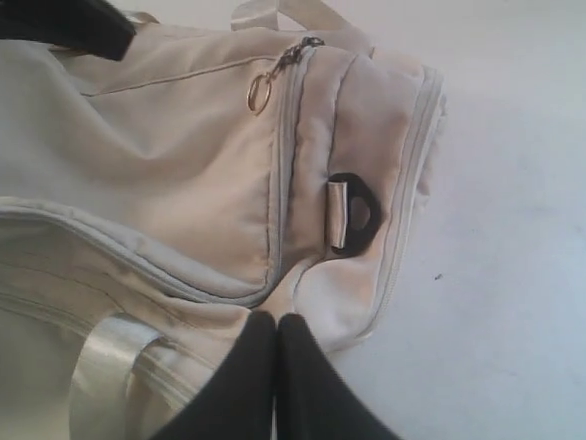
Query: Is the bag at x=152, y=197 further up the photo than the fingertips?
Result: yes
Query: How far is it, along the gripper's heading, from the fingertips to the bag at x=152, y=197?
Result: 0.21 m
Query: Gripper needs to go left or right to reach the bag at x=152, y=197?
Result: left
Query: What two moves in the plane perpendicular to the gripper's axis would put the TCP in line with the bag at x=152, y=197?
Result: 0.08 m left and 0.03 m down
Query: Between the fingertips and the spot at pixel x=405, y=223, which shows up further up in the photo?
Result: the spot at pixel x=405, y=223
